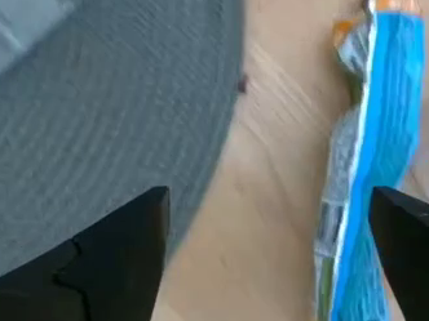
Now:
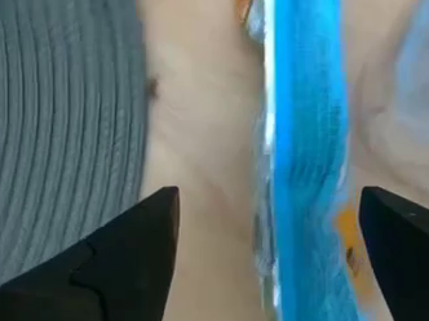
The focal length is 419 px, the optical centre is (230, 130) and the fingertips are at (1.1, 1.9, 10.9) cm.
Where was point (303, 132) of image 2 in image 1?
[382, 150]
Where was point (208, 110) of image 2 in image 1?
[287, 111]
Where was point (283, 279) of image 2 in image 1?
[342, 262]
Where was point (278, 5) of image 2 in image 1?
[379, 44]
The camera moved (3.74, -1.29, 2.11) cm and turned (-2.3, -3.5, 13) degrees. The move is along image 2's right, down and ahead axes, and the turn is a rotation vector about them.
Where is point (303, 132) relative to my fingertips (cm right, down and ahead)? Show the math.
Same point in image 1: (382, 150)
Lens distortion: small
With the camera's turn undone = (382, 150) rotated by (2.3, 3.5, -13) degrees = (410, 95)
Shift in x = 410 − 303 = 107 px
Pixels from centre = 410 − 230 = 180 px
Depth = (focal length × move right − pixels from centre × move ahead) / shift = (419 × 3.74 − 180 × 2.11) / 107 = (1567.06 − 379.8) / 107 = 1187.26 / 107 = 11.1 cm
Right of the camera = (x − centre x) × depth / focal length = (303 − 230) × 11.1 / 419 = 1.9 cm
Down from the camera = (y − centre y) × depth / focal length = (132 − 130) × 11.1 / 419 = 0.1 cm
From the fingertips = (right, down, depth) − fingertips = (1.9, 0.1, 11.1) − (1.1, 1.9, 10.9) = (0.8, -1.8, 0.2) cm
Between the fingers? maybe
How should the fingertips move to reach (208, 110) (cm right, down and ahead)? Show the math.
Same point in image 1: (287, 111)
Lens distortion: small
With the camera's turn undone = (287, 111) rotated by (2.3, 3.5, -13) degrees = (306, 79)
Shift in x = 306 − 208 = 98 px
Pixels from centre = 306 − 230 = 76 px
Depth = (focal length × move right − pixels from centre × move ahead) / shift = (419 × 3.74 − 76 × 2.11) / 98 = (1567.06 − 160.36) / 98 = 1406.7 / 98 = 14.4 cm
Right of the camera = (x − centre x) × depth / focal length = (208 − 230) × 14.4 / 419 = -0.8 cm
Down from the camera = (y − centre y) × depth / focal length = (110 − 130) × 14.4 / 419 = -0.7 cm
From the fingertips = (right, down, depth) − fingertips = (-0.8, -0.7, 14.4) − (1.1, 1.9, 10.9) = (-1.9, -2.6, 3.5) cm
Between the fingers? no
